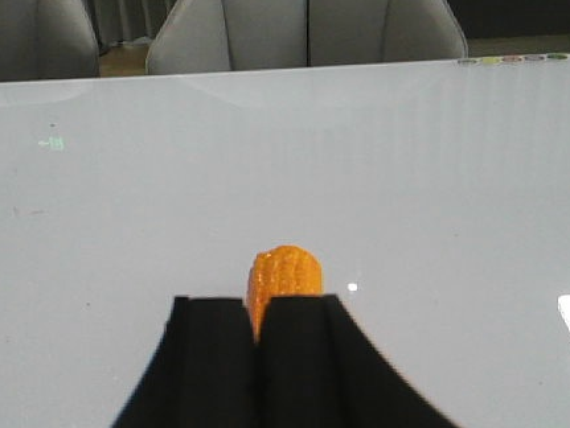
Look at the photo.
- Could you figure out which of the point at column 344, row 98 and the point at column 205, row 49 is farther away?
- The point at column 205, row 49
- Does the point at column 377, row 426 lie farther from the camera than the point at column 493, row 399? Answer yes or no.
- No
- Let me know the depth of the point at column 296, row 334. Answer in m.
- Roughly 0.106 m
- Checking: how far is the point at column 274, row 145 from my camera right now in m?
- Roughly 0.670 m
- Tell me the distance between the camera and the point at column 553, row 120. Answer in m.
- Roughly 0.693 m
